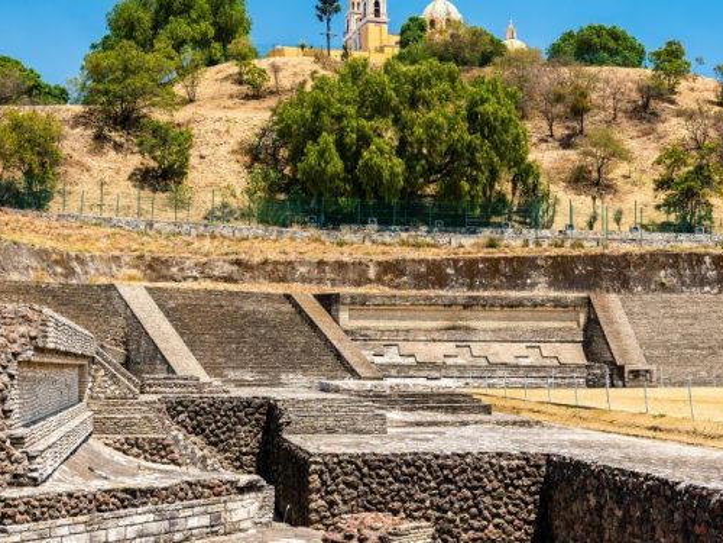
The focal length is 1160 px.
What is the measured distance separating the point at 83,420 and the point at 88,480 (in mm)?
3151

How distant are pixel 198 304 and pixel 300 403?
41.5 feet

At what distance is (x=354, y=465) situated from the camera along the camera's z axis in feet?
52.0

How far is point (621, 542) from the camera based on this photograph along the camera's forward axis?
12.9 metres

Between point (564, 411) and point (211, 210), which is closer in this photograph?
point (564, 411)

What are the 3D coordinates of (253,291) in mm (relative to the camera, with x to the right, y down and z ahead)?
(-3246, 610, 34770)

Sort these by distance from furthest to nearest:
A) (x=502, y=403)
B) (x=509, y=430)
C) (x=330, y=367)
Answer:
(x=330, y=367)
(x=502, y=403)
(x=509, y=430)

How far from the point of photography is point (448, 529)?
15.8m

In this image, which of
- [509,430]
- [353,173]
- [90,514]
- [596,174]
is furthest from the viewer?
[596,174]

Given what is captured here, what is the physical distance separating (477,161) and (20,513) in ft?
140

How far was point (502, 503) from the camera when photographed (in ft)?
51.5

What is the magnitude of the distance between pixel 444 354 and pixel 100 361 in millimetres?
17082

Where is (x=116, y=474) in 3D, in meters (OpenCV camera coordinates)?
(-3.35, 2.76, 15.71)

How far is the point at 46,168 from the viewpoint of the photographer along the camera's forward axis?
2123 inches

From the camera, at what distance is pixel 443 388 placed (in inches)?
1026

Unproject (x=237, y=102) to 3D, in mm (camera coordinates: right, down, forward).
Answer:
(-7690, -10524, 71760)

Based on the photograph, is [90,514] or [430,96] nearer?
[90,514]

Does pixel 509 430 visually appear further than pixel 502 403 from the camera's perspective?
No

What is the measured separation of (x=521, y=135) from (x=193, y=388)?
34.1 m

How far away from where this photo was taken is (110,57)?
6176cm

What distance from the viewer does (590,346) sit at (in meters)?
36.8

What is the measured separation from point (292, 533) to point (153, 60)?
51623 mm

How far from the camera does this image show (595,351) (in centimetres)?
3645
